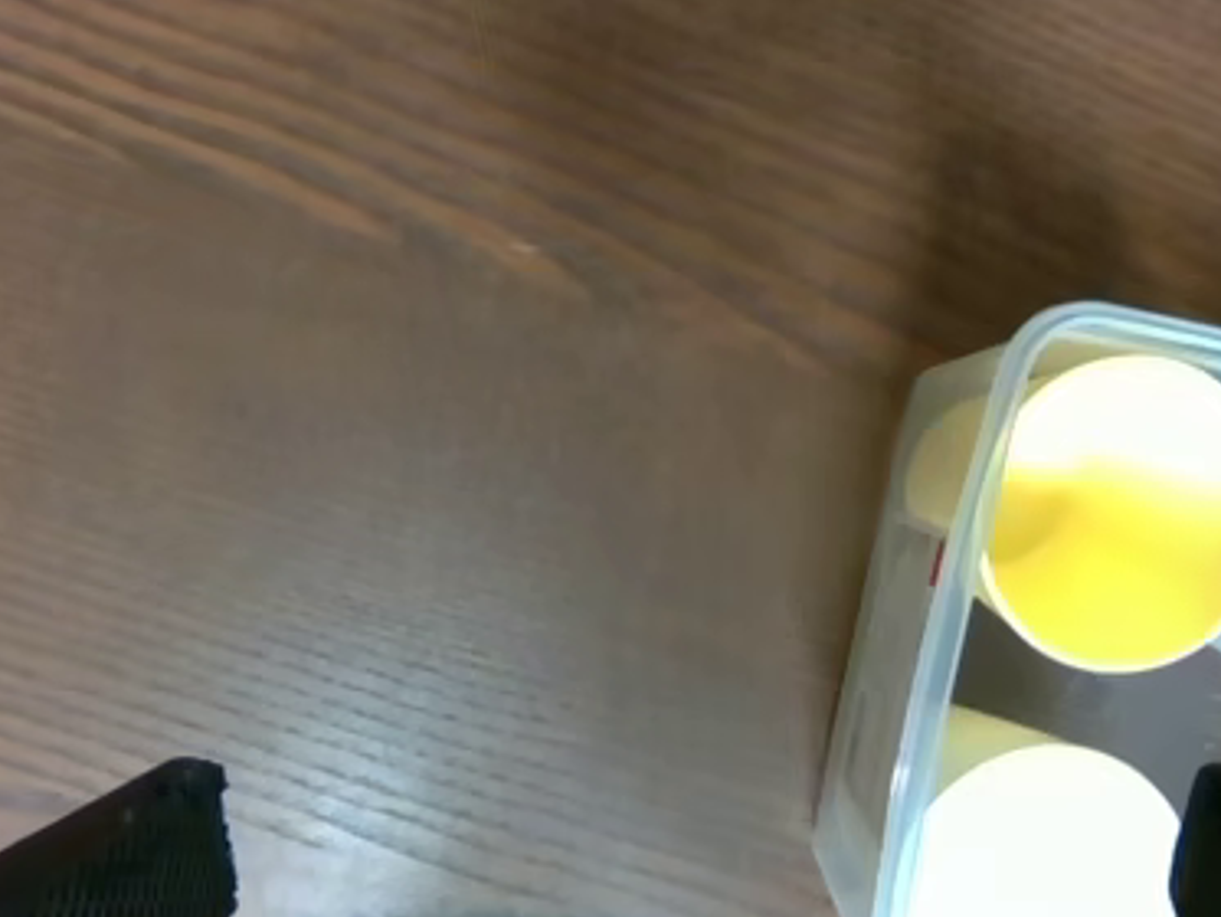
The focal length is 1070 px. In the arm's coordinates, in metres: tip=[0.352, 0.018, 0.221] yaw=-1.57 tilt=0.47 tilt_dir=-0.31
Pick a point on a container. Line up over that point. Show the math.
Container: at (1193, 715)
Going straight down, the gripper lands at: (567, 548)
Error right in the image ≈ 0.208 m
Error up in the image ≈ -0.057 m
Image right, in the arm's axes = (cos(yaw), sin(yaw)) = (cos(-1.57), sin(-1.57)) = (0.001, -1.000)
Image up, in the arm's axes = (-sin(yaw), cos(yaw)) = (1.000, 0.001)
Move = error right × image right + error up × image up = 0.208 × (0.001, -1.000) + (-0.057) × (1.000, 0.001) = (-0.057, -0.208) m
Goal = tip + move = (0.352, 0.018) + (-0.057, -0.208) = (0.295, -0.190) m
Length of the move = √((-0.057)² + (-0.208)²) = 0.216 m
Lined up to begin with (within 0.02 m)? 0.216 ≥ 0.02, so no
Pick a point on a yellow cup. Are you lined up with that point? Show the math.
Yellow cup: at (1134, 502)
Going straight down, the gripper lands at: (567, 548)
Error right in the image ≈ 0.158 m
Error up in the image ≈ 0.017 m
Image right, in the arm's axes = (cos(yaw), sin(yaw)) = (cos(-1.57), sin(-1.57)) = (0.001, -1.000)
Image up, in the arm's axes = (-sin(yaw), cos(yaw)) = (1.000, 0.001)
Move = error right × image right + error up × image up = 0.158 × (0.001, -1.000) + 0.017 × (1.000, 0.001) = (0.017, -0.158) m
Goal = tip + move = (0.352, 0.018) + (0.017, -0.158) = (0.369, -0.140) m
Length of the move = √(0.017² + (-0.158)²) = 0.159 m
Lined up (within 0.02 m)? 0.159 ≥ 0.02, so no
